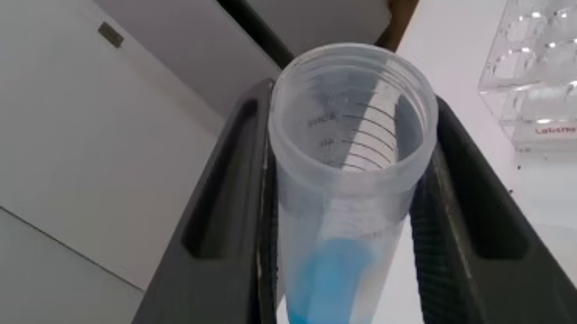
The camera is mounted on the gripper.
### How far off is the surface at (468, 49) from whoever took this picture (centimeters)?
49.2 cm

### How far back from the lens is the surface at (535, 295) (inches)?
2.9 in

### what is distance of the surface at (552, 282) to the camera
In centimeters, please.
7.5 cm

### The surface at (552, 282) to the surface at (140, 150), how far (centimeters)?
91.3 cm

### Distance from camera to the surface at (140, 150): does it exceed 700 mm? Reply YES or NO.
YES

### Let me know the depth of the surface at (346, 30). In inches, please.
69.4 in

